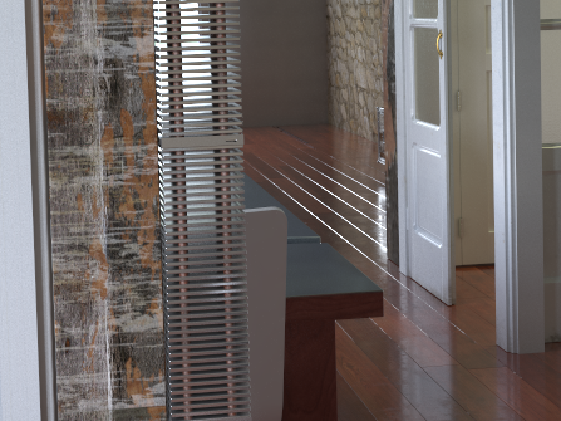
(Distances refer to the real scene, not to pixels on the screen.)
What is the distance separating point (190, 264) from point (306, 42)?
10.0m

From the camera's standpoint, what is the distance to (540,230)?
4.06 meters

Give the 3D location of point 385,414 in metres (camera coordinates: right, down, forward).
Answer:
(0.32, 0.62, 3.57)

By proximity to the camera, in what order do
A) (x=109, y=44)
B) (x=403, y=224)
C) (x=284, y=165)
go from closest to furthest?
1. (x=109, y=44)
2. (x=403, y=224)
3. (x=284, y=165)

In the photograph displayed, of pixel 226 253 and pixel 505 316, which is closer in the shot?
pixel 226 253

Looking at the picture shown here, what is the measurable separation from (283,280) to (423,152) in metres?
3.01

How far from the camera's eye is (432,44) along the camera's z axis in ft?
15.5

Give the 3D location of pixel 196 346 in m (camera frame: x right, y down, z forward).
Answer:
(-0.12, 0.19, 1.57)

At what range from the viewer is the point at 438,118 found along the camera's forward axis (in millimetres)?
4719

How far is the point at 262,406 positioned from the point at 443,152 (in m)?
2.70

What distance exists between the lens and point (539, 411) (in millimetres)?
3578

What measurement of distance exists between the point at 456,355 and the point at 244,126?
24.6ft

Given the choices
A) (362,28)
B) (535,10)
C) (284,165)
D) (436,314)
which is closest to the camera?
(535,10)

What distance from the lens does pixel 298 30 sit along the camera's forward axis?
37.3ft

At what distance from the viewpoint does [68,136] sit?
1507 mm

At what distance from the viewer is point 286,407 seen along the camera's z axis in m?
2.90

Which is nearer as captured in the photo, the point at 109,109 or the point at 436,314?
the point at 109,109

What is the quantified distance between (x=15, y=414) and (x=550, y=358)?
283 cm

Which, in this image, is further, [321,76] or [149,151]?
[321,76]

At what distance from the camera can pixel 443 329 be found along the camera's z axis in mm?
4418

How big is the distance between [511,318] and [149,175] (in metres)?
2.79

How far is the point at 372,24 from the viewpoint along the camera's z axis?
32.1 feet

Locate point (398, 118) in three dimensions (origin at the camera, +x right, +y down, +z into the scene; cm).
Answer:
(54, -42, 517)
